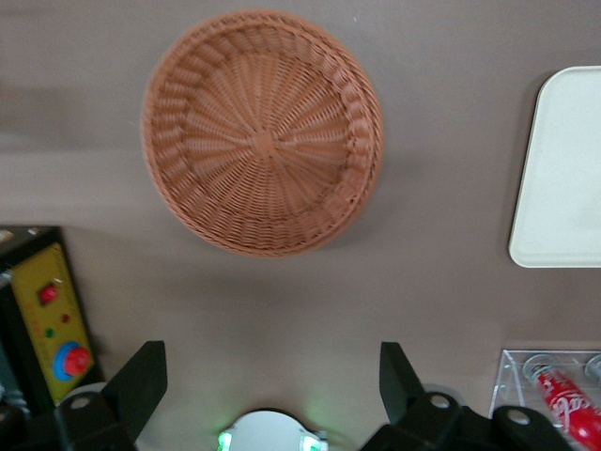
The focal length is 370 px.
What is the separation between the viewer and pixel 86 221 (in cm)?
55.0

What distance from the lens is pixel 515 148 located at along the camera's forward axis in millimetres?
478

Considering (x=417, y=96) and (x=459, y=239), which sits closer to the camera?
(x=417, y=96)

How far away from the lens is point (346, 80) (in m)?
0.415

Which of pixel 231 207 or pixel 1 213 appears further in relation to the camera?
pixel 1 213

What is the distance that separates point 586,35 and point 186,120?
1.617ft

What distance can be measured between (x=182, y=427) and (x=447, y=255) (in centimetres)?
58.6

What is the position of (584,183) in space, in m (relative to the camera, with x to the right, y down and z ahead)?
(0.380, -0.063, 0.489)

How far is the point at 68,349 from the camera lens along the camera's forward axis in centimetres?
57.2

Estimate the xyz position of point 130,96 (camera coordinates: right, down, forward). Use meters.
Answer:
(-0.228, -0.178, 0.479)

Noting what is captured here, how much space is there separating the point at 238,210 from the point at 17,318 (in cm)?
32.5

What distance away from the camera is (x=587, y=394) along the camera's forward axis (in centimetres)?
60.7

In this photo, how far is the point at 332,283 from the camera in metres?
0.565

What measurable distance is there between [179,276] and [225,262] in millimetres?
81

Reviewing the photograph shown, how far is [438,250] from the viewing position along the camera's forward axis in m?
0.536

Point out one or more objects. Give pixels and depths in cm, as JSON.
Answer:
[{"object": "empty basket", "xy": [264, 132], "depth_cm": 47.5}, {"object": "tray", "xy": [569, 169], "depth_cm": 48.3}]

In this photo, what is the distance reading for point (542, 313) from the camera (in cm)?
56.5
